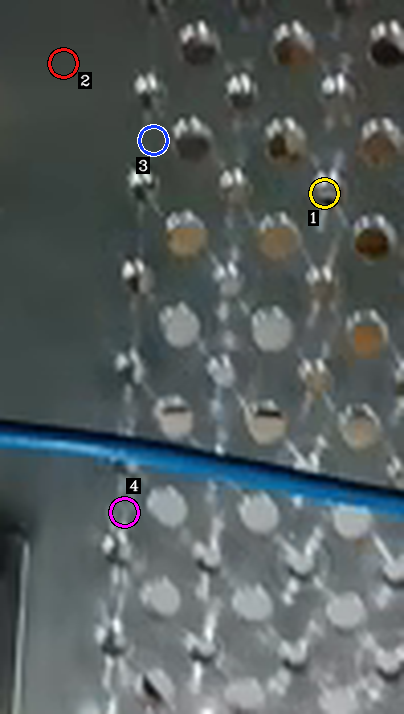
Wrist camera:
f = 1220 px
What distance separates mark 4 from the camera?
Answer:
approximately 10.5 inches
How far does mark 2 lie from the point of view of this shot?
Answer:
approximately 10.7 inches
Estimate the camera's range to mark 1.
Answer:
approximately 10.6 inches
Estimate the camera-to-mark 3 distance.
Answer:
approximately 10.6 inches
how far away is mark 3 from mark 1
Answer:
approximately 1.5 inches
